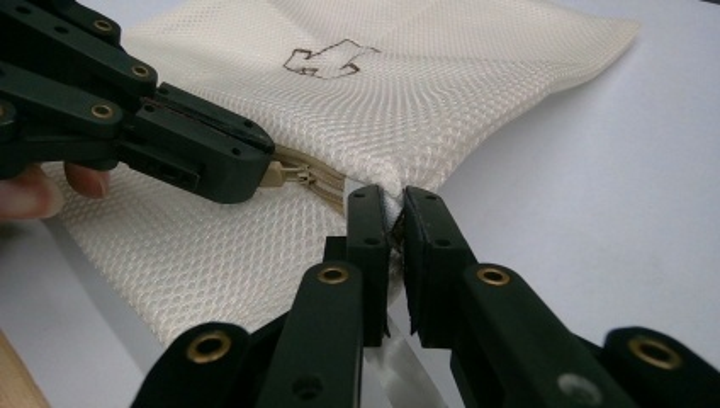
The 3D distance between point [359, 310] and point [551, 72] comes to nineteen centimetres.
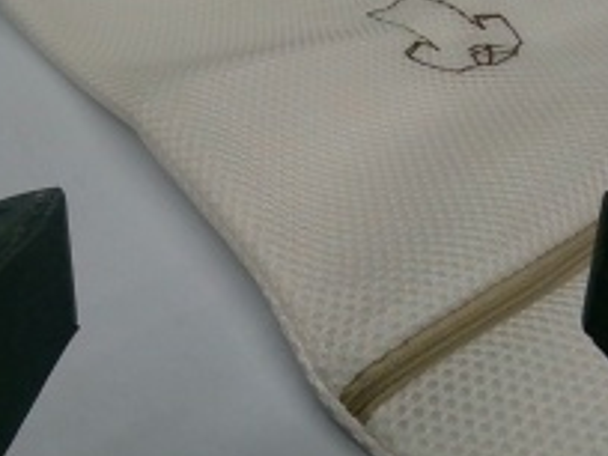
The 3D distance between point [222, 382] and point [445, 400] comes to six centimetres.
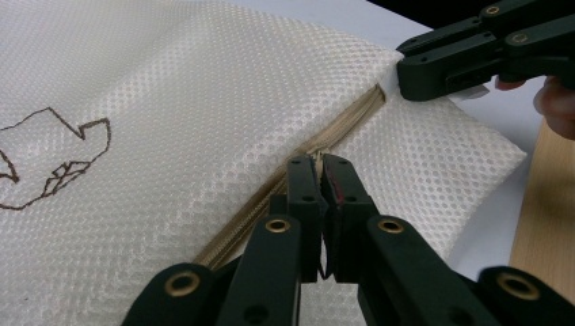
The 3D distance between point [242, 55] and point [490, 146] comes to fourteen centimetres.
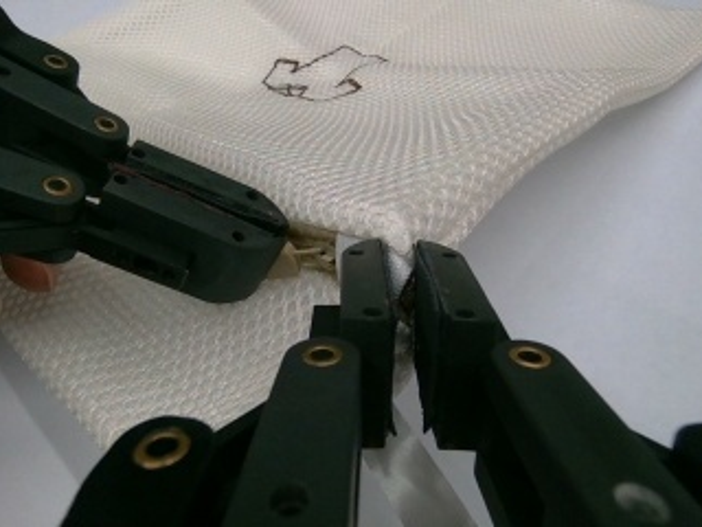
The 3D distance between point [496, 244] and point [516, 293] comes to two centimetres.
